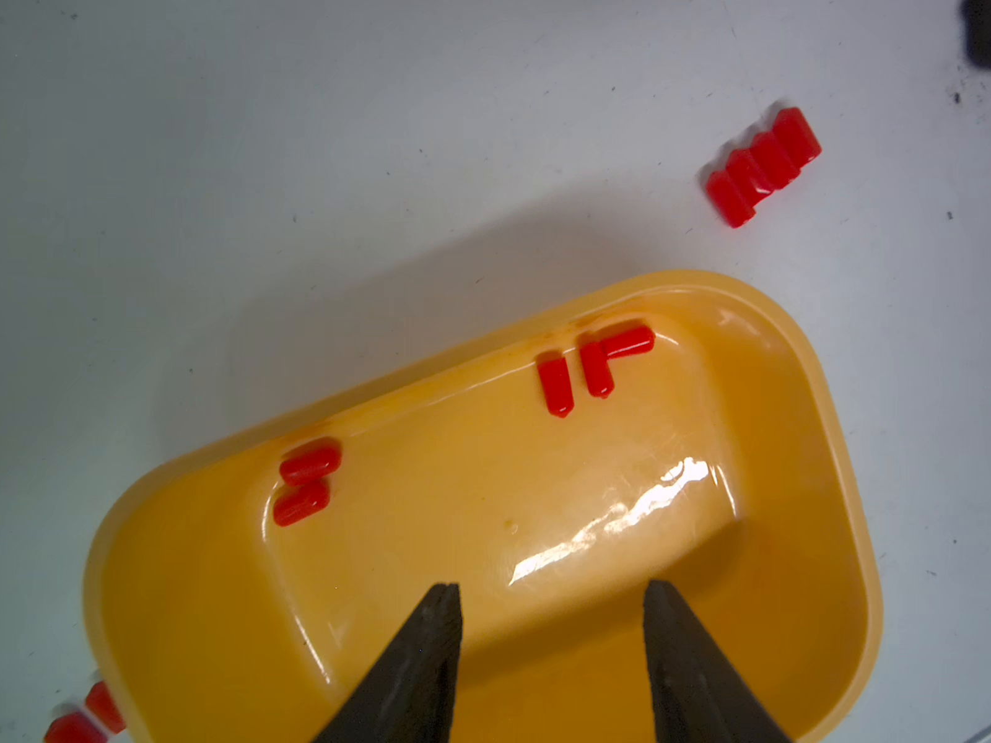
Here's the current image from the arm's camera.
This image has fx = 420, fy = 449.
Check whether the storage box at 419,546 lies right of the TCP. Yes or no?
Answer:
no
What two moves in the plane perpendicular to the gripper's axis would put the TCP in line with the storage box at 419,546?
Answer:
Move the gripper 0.064 m to the left and 0.071 m down.
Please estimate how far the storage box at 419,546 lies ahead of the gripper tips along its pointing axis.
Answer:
That'd be 0.076 m.
